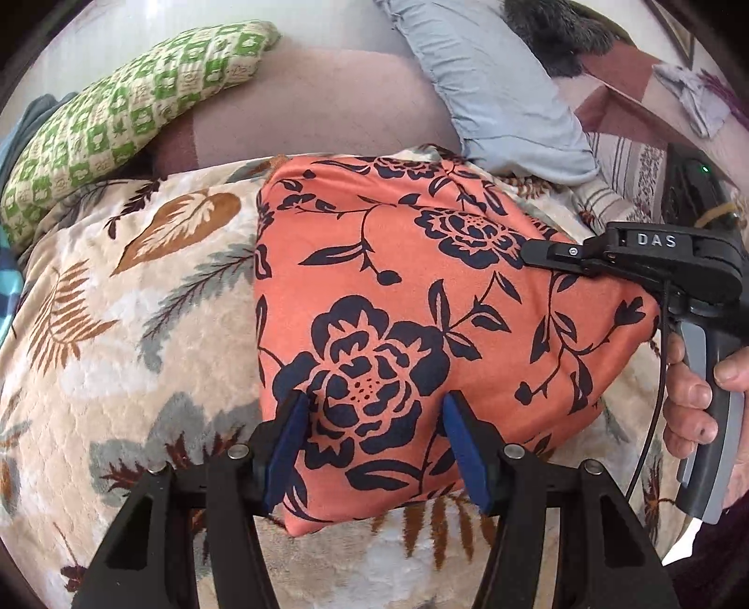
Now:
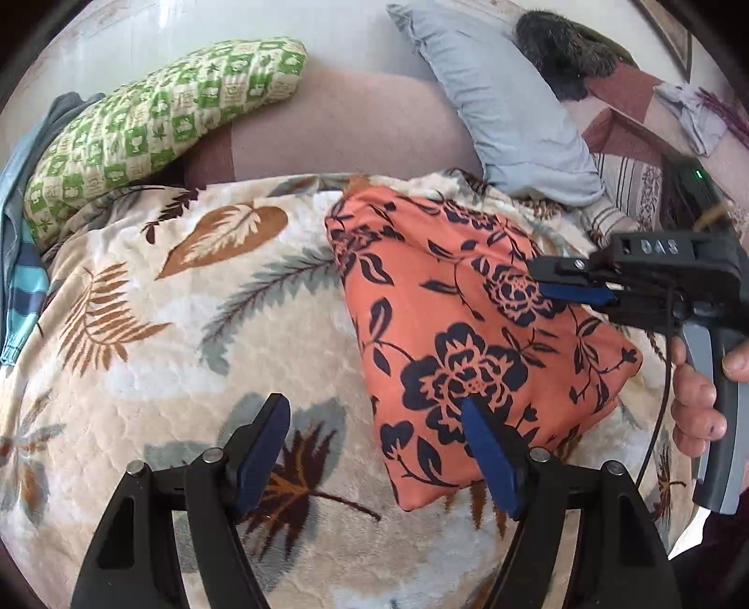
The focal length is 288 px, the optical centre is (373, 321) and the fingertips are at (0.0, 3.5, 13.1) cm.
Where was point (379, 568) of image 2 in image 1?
[292, 585]
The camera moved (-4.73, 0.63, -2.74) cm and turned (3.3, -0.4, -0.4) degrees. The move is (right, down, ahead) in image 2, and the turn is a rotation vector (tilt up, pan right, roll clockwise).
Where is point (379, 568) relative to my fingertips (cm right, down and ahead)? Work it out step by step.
In image 1: (292, 585)
Lens distortion: too large to triangulate
Depth by eye ~ 12.1 cm
Right of the camera ~ 0.4 cm
Down from the camera ~ 14.3 cm
Offset = (right, down, depth) - fingertips = (0.4, 14.3, 12.1) - (0.0, 3.5, 13.1) = (0.4, 10.8, -1.0) cm
Between the fingers? no
